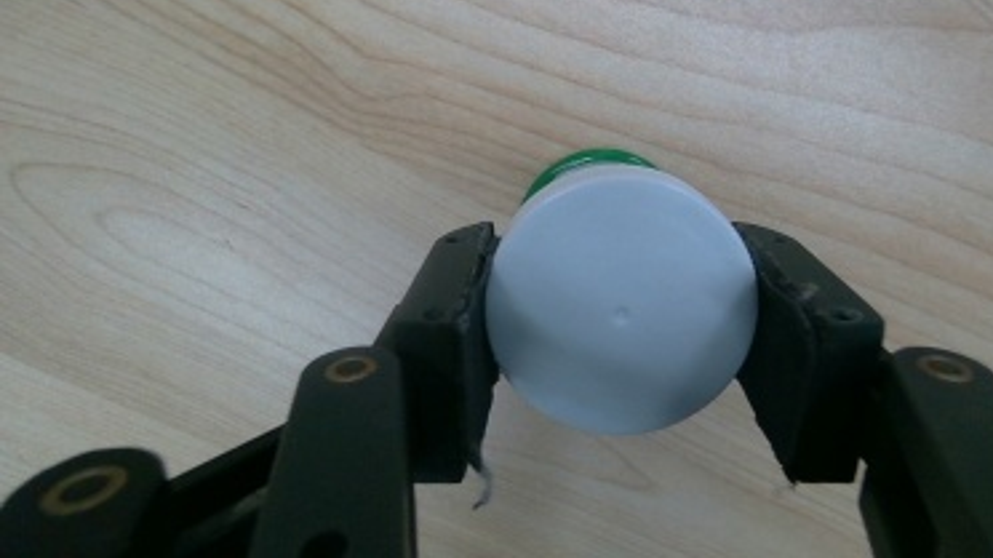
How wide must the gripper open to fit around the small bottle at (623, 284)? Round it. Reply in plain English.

Around 4 cm, I'd say.

